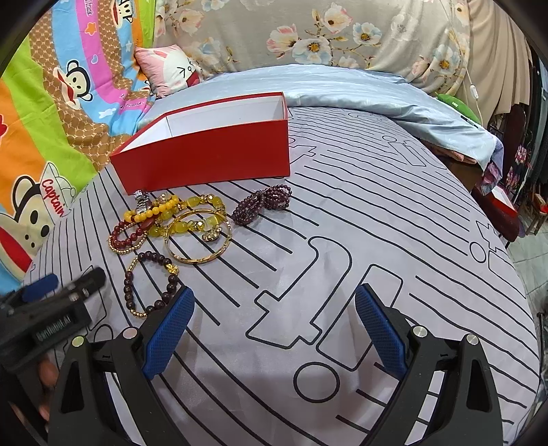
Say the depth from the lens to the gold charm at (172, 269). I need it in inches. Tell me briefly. Roughly 6.0 inches.
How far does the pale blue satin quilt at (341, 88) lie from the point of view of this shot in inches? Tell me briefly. Roughly 20.1 inches from the viewpoint.
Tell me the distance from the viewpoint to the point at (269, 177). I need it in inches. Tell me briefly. Roughly 9.2 inches from the viewpoint.
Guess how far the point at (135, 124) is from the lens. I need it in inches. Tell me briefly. Depth: 18.1 inches.
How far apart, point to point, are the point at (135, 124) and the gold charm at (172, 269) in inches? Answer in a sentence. I get 22.1 inches.
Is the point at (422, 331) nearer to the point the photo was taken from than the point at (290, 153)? Yes.
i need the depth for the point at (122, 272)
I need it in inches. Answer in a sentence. It's about 6.1 inches away.
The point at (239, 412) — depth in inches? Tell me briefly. 3.3 inches or so.
